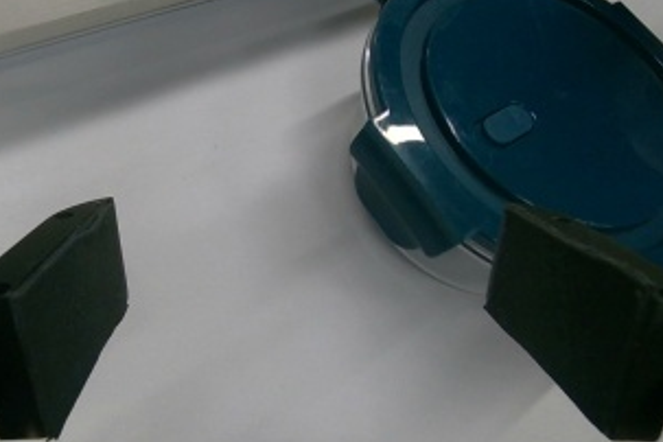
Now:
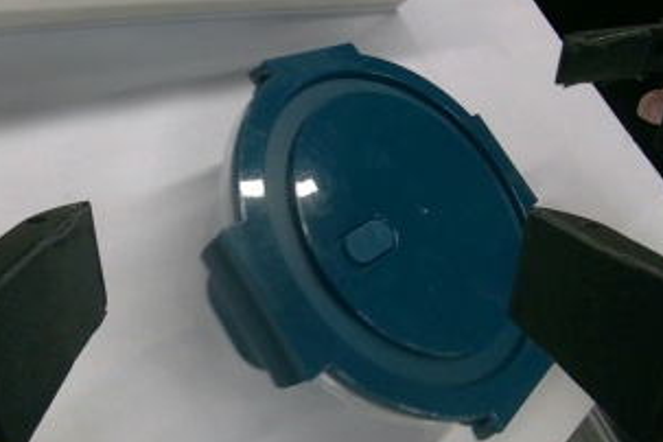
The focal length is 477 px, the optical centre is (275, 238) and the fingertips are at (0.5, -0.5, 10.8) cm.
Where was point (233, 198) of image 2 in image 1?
[374, 94]
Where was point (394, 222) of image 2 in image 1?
[532, 105]
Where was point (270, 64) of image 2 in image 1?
out of view
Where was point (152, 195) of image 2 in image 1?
[294, 126]
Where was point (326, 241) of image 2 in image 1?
[465, 126]
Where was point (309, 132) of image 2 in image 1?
[438, 34]
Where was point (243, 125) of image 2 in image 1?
[376, 34]
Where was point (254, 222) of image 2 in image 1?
[396, 111]
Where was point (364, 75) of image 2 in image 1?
out of view
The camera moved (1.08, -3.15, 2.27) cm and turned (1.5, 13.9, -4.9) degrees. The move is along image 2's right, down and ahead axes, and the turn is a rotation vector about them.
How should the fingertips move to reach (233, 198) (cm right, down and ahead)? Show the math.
Same point in image 1: (374, 94)
Lens distortion: small
Corrected for the turn = (374, 94) rotated by (-1.5, -13.9, 4.9) degrees = (268, 115)
Disparity in y = 115 - 198 = -83 px
Pixels from centre = 115 - 238 = -123 px
Depth = (focal length * move down - pixels from centre * move ahead) / disparity = (477 * (-3.15) - (-123) * 2.27) / (-83) = (-1502.55 - (-279.21)) / (-83) = -1223.34 / (-83) = 14.7 cm
Right of the camera = (x - centre x) * depth / focal length = (233 - 275) * 14.7 / 477 = -1.3 cm
Down from the camera = (y - centre y) * depth / focal length = (198 - 238) * 14.7 / 477 = -1.2 cm
From the fingertips = (right, down, depth) - fingertips = (-1.3, -1.2, 14.7) - (0.5, -0.5, 10.8) = (-1.8, -0.7, 3.9) cm
Between the fingers? no
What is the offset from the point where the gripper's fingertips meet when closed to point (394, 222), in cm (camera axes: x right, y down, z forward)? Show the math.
Same point in image 1: (532, 105)
Lens distortion: small
Corrected for the turn = (532, 105) rotated by (-1.5, -13.9, 4.9) degrees = (405, 146)
Disparity in y = 146 - 222 = -76 px
Pixels from centre = 146 - 238 = -92 px
Depth = (focal length * move down - pixels from centre * move ahead) / disparity = (477 * (-3.15) - (-92) * 2.27) / (-76) = (-1502.55 - (-208.84)) / (-76) = -1293.71 / (-76) = 17.0 cm
Right of the camera = (x - centre x) * depth / focal length = (394 - 275) * 17.0 / 477 = 4.2 cm
Down from the camera = (y - centre y) * depth / focal length = (222 - 238) * 17.0 / 477 = -0.6 cm
From the fingertips = (right, down, depth) - fingertips = (4.2, -0.6, 17.0) - (0.5, -0.5, 10.8) = (3.7, -0.1, 6.2) cm
Between the fingers? no
